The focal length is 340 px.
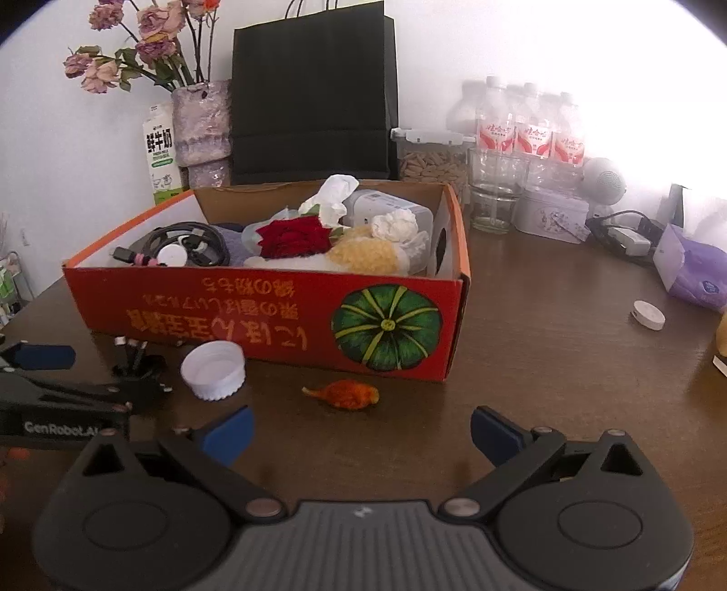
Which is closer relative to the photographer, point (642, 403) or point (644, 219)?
point (642, 403)

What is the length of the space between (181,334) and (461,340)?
0.20 metres

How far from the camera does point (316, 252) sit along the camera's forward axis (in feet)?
0.82

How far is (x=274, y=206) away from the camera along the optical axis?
1.255ft

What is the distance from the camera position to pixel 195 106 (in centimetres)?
41.6

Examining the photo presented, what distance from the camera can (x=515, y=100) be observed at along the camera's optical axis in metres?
0.40

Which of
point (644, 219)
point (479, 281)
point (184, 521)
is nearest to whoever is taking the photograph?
point (184, 521)

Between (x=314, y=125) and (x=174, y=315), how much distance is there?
365 mm

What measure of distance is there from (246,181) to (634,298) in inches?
22.56

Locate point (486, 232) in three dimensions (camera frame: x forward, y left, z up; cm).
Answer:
(41.5, -16.2, 12.6)

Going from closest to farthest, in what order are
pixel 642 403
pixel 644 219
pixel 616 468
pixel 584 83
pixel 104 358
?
pixel 616 468, pixel 642 403, pixel 104 358, pixel 584 83, pixel 644 219

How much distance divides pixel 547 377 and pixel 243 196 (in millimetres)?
382

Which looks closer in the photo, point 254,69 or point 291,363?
point 291,363

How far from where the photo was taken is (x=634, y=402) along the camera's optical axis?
0.575ft

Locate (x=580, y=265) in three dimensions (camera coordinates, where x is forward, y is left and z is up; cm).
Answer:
(34.7, -26.4, 7.7)

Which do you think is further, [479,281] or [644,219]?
[644,219]

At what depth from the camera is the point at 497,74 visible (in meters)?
0.40

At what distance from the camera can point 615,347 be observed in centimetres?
22.3

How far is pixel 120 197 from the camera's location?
688 millimetres

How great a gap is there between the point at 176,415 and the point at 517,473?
189 mm

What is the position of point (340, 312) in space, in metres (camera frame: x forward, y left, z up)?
(0.179, 0.013, 0.009)

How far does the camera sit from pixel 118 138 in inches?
23.06

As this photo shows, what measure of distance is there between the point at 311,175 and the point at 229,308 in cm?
35.1
